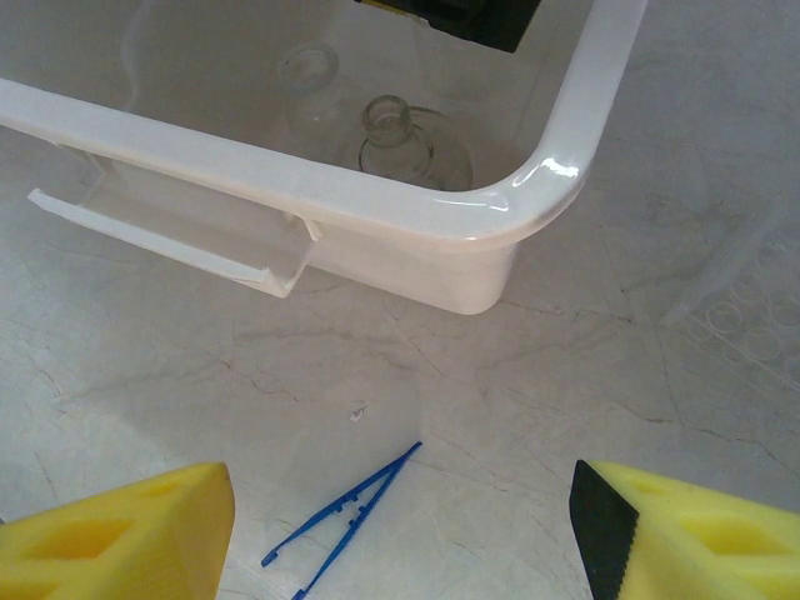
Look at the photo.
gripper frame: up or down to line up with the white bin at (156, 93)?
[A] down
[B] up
[B]
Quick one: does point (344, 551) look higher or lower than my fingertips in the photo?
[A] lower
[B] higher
[A]
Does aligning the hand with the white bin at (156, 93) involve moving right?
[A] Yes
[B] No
[B]
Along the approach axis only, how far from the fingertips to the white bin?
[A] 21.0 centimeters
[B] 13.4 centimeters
[A]
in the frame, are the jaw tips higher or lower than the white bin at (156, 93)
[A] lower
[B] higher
[A]
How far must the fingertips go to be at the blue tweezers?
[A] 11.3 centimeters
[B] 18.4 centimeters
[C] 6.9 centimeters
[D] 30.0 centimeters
[B]
